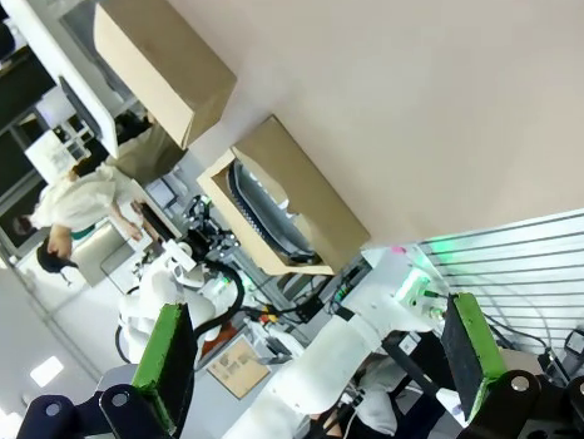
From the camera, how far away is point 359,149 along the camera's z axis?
560 mm

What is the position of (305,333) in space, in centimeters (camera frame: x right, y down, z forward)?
(7.9, 68.6, 271.2)

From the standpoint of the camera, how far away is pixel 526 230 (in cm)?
63.7

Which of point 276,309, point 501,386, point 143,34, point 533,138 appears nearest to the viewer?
point 501,386

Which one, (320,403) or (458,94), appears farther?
(320,403)

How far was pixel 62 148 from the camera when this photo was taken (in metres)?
4.706

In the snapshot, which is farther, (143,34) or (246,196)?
(246,196)

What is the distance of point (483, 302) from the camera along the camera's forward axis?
2.831 feet

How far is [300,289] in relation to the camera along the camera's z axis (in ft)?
9.138

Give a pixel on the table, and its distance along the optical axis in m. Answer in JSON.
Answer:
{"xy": [455, 50], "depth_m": 0.345}

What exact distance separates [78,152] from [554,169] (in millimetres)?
5207

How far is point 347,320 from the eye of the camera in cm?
91.4

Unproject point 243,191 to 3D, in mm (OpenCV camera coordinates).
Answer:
(-79, -46, 747)

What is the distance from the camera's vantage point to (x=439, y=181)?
1.597 feet

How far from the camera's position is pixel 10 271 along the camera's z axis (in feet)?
18.082

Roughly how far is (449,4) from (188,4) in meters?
0.421

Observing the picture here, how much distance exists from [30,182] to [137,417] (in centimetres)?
679.5

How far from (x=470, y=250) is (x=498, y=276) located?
0.235 ft
